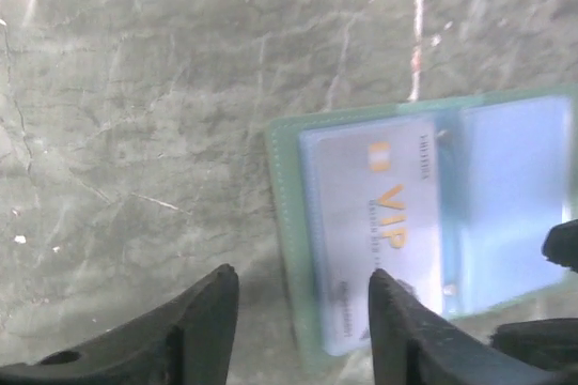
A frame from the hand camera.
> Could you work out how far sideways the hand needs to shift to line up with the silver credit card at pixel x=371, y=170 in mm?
25 mm to the right.
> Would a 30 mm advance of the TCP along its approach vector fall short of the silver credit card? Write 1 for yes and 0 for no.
1
